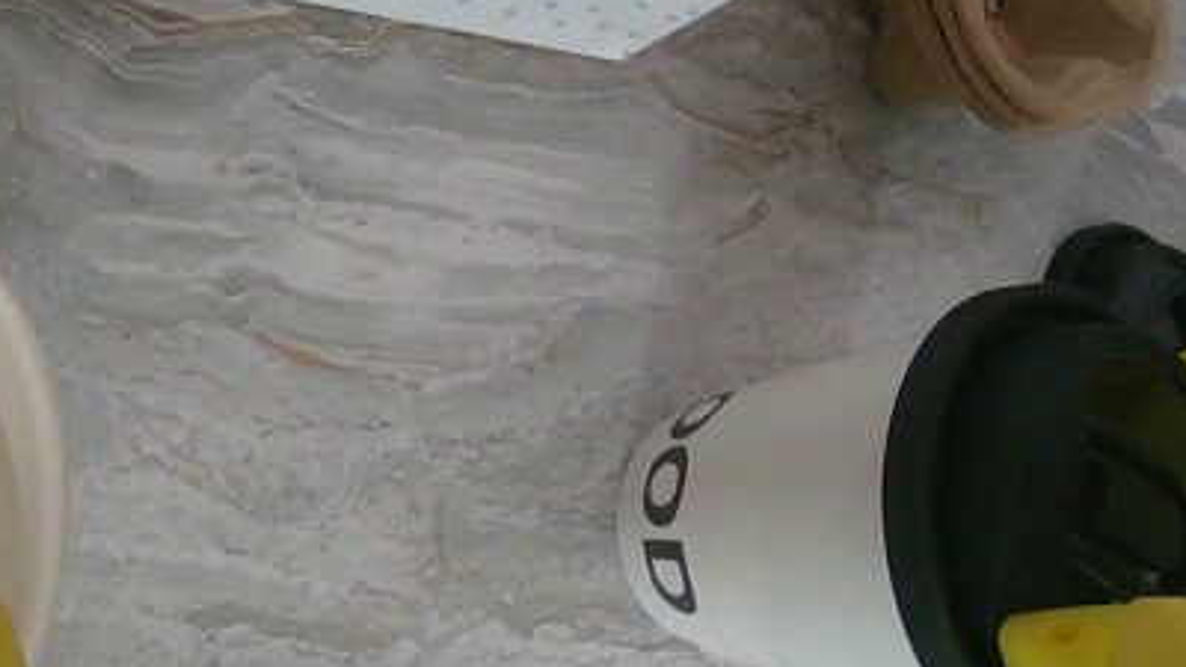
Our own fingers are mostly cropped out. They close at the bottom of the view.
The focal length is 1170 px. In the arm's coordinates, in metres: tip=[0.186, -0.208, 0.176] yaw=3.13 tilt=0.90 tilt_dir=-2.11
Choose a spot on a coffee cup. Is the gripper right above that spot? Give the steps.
Coffee cup: at (772, 538)
Spot straight below the gripper: (113, 613)
Gap right in the image ≈ 0.112 m
Gap up in the image ≈ 0.014 m
Image right, in the arm's axes = (cos(yaw), sin(yaw)) = (cos(3.13), sin(3.13)) = (-1.000, 0.012)
Image up, in the arm's axes = (-sin(yaw), cos(yaw)) = (-0.012, -1.000)
Move = gap right × image right + gap up × image up = 0.112 × (-1.000, 0.012) + 0.014 × (-0.012, -1.000) = (-0.112, -0.013) m
Goal = tip + move = (0.186, -0.208) + (-0.112, -0.013) = (0.074, -0.221) m
Distance to move = √((-0.112)² + (-0.013)²) = 0.113 m
Lined up (within 0.02 m)? 0.113 ≥ 0.02, so no
